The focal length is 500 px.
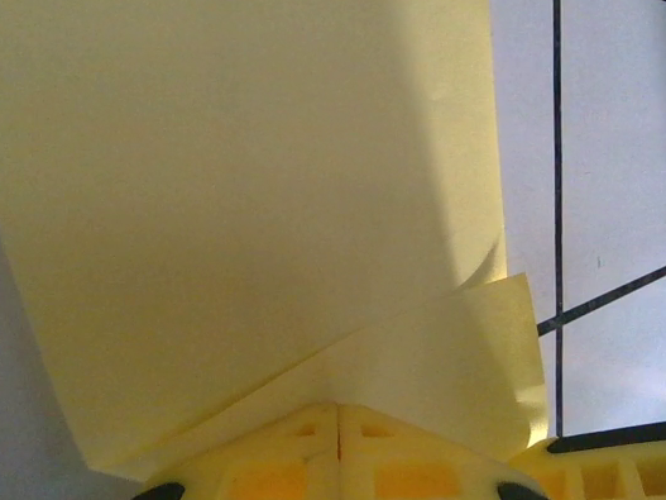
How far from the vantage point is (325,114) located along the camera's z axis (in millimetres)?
89

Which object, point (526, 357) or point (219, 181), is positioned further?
point (526, 357)

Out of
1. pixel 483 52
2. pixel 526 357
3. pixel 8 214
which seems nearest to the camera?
pixel 8 214

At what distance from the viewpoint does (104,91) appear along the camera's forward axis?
0.07 m

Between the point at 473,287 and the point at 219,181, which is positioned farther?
the point at 473,287

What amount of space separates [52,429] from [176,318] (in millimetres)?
22

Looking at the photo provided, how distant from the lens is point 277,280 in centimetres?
8.6

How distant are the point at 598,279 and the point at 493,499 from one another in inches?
4.73

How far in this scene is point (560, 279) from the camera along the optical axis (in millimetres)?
145

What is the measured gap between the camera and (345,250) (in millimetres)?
95

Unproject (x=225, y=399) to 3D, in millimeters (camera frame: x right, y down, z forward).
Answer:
(-18, 24, 82)

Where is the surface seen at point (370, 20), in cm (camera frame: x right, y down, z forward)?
(0.7, -4.3, 9.4)

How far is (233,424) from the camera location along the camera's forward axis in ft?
0.27

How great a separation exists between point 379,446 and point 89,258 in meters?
0.05

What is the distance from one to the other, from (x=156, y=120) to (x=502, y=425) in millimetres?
113

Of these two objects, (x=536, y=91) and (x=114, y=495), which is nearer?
(x=114, y=495)

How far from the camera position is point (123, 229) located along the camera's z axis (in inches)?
2.73

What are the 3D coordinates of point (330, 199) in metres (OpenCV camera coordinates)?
(0.000, -0.009, 0.091)

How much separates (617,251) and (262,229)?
135 millimetres

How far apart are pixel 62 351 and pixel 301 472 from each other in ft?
0.12

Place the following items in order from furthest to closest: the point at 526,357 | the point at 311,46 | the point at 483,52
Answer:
the point at 526,357 → the point at 483,52 → the point at 311,46

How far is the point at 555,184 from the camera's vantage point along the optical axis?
0.14 m

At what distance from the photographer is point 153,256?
0.237ft
